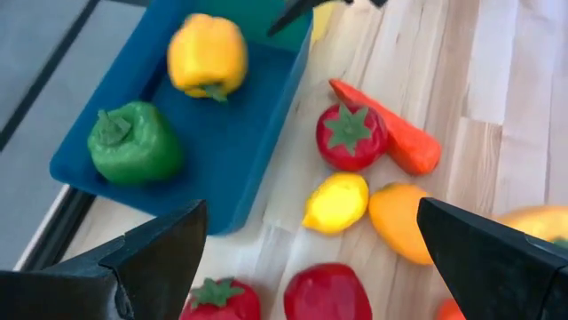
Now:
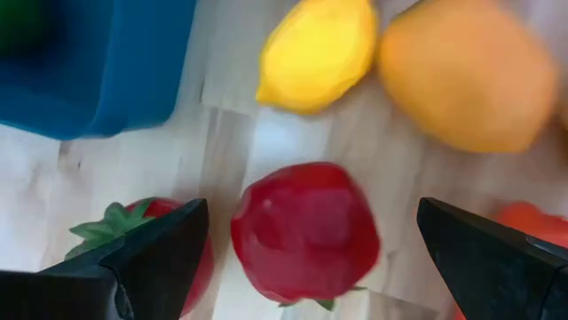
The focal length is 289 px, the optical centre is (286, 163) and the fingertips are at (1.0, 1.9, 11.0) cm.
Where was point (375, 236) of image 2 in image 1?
[370, 308]
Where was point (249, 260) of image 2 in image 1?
[298, 317]
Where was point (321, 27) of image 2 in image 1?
[341, 192]
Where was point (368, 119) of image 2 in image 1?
[363, 240]
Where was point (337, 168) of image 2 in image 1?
[348, 265]
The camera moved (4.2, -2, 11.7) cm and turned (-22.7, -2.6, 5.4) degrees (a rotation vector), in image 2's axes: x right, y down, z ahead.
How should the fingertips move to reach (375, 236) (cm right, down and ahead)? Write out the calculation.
Match in image 1: (370, 308)
Lens distortion: small
Without the rotation = (370, 308) rotated by (22.7, 2.6, -5.4) degrees = (382, 176)
Shift in y = 176 - 236 = -60 px
Pixels from centre = 176 - 163 = 13 px
Depth = (focal length · move down - pixels from centre · move ahead) / shift = (289 · (-2) - 13 · 11.7) / (-60) = (-578 - 152.1) / (-60) = -730.1 / (-60) = 12.2 cm
Right of the camera = (x - centre x) · depth / focal length = (375 - 286) · 12.2 / 289 = 3.8 cm
Down from the camera = (y - centre y) · depth / focal length = (236 - 163) · 12.2 / 289 = 3.1 cm
Offset = (right, down, depth) - fingertips = (3.8, 3.1, 12.2) - (1.0, 1.9, 11.0) = (2.8, 1.2, 1.2) cm
Would the fingertips close on that exact spot? maybe
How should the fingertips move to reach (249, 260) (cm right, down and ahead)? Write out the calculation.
Match in image 1: (298, 317)
Lens distortion: small
Without the rotation = (298, 317) rotated by (22.7, 2.6, -5.4) degrees = (317, 188)
Shift in y = 188 - 260 = -72 px
Pixels from centre = 188 - 163 = 25 px
Depth = (focal length · move down - pixels from centre · move ahead) / shift = (289 · (-2) - 25 · 11.7) / (-72) = (-578 - 292.5) / (-72) = -870.5 / (-72) = 12.1 cm
Right of the camera = (x - centre x) · depth / focal length = (249 - 286) · 12.1 / 289 = -1.5 cm
Down from the camera = (y - centre y) · depth / focal length = (260 - 163) · 12.1 / 289 = 4.1 cm
Offset = (right, down, depth) - fingertips = (-1.5, 4.1, 12.1) - (1.0, 1.9, 11.0) = (-2.5, 2.2, 1.1) cm
Would the fingertips close on that exact spot? no
